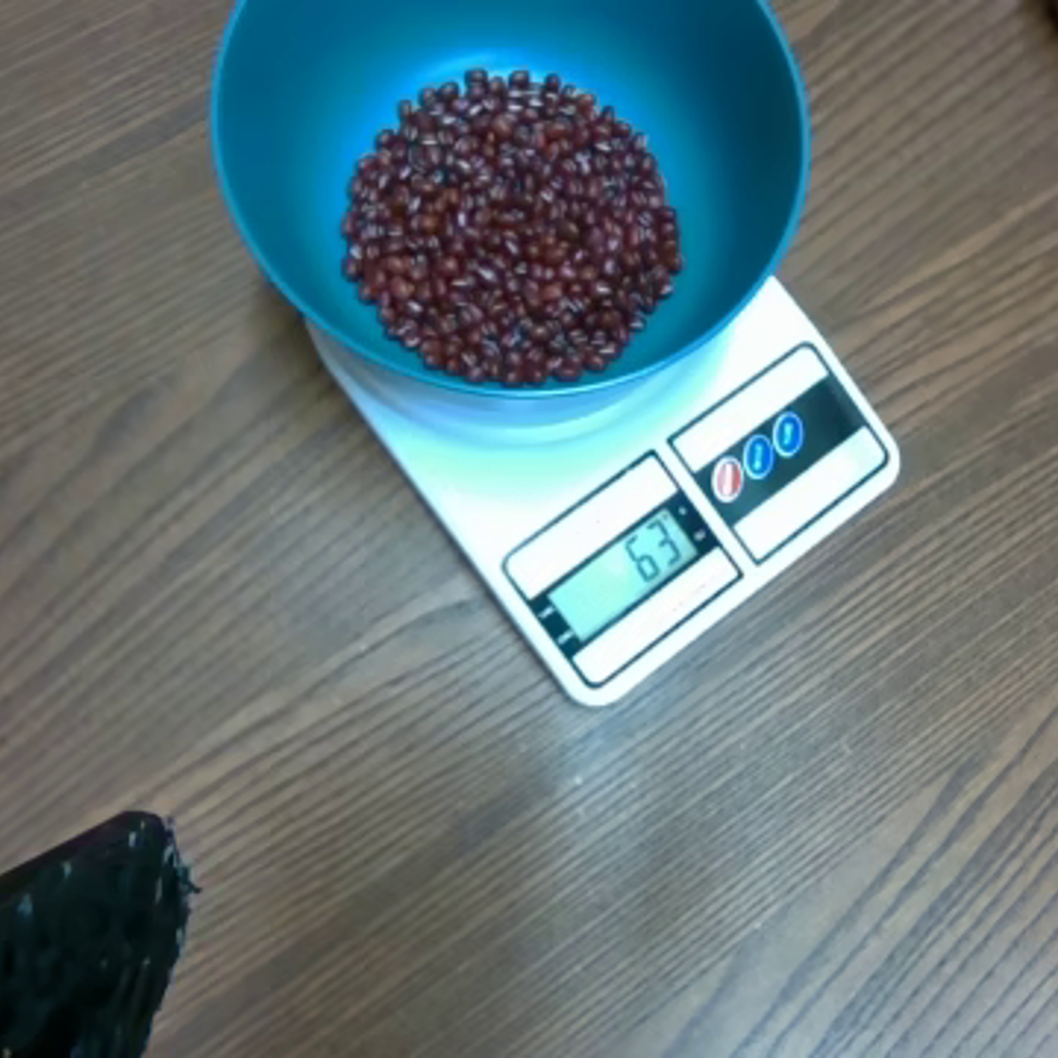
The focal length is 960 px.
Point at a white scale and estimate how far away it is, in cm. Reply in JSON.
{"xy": [677, 530], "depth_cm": 33.4}
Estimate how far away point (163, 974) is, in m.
0.094
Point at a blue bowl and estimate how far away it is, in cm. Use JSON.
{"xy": [506, 177], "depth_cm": 31.8}
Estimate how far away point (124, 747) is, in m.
0.312
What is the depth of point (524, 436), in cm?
32.3
